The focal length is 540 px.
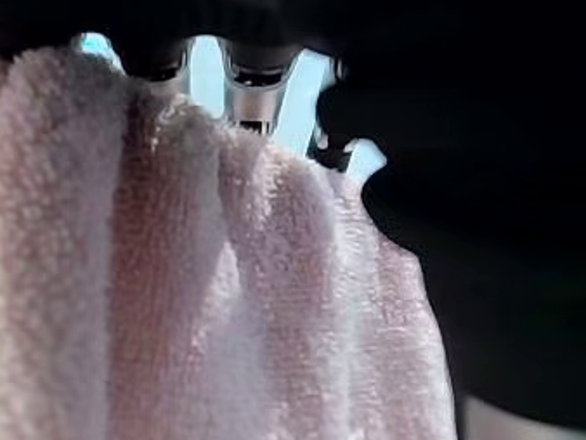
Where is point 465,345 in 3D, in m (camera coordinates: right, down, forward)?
(0.028, 0.021, 0.093)

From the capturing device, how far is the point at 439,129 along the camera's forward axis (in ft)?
0.233

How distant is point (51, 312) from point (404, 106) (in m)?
0.081

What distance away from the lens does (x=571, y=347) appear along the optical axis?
83 millimetres

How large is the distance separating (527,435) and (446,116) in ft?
0.194

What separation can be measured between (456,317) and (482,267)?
0.013 meters

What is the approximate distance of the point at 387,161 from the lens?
0.087m

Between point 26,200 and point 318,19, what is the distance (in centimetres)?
7.6

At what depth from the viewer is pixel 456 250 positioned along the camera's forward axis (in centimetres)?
8.3

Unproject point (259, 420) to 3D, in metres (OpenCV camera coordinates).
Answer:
(-0.009, 0.057, 0.150)

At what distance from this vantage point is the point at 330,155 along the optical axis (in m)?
0.159

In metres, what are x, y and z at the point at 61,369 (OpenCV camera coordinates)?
(-0.048, 0.031, 0.106)

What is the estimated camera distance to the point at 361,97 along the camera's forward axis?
7.7cm

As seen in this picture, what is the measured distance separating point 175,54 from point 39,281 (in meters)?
0.063

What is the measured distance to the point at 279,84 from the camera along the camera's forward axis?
0.146 metres

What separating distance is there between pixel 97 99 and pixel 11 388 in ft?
0.229

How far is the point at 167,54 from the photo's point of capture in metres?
0.131

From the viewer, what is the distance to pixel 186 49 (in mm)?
134
